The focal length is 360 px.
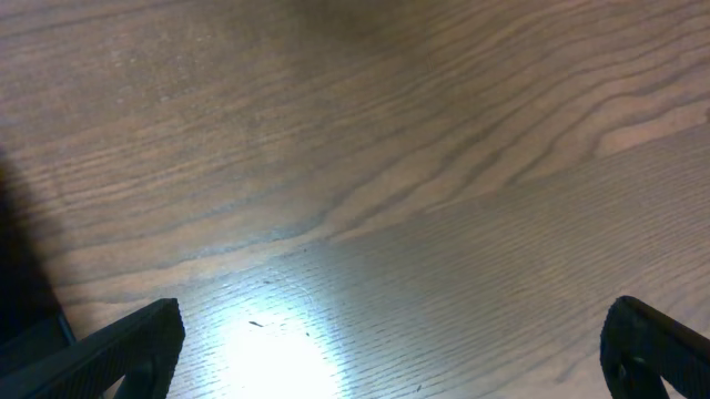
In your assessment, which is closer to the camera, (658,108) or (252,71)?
(252,71)

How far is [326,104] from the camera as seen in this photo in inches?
10.23

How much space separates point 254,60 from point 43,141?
153 millimetres

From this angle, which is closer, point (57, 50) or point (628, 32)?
point (57, 50)

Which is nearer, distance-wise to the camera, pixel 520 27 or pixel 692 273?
pixel 520 27

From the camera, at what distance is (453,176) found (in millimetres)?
276

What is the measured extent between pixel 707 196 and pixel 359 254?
299mm

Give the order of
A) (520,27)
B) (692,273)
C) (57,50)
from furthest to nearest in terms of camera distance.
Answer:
(692,273), (520,27), (57,50)

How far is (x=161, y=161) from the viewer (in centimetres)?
25.2

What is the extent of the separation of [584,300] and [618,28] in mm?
221

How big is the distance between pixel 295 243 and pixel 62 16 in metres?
0.217

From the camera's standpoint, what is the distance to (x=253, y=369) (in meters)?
0.276

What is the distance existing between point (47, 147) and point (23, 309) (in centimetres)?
11.6

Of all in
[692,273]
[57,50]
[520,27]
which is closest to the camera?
[57,50]

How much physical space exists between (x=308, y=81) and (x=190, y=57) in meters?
0.082

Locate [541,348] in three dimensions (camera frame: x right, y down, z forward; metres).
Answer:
(0.161, 0.127, 0.301)

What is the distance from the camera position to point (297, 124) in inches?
10.21

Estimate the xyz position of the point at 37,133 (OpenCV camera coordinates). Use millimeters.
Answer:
(-213, -44, 241)

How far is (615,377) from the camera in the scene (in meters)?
0.082

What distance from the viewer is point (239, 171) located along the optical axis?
258 millimetres

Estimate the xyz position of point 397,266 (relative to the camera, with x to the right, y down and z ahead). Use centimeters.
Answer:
(3.6, 5.3, 27.9)

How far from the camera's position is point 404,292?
282 millimetres

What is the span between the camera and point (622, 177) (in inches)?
11.50
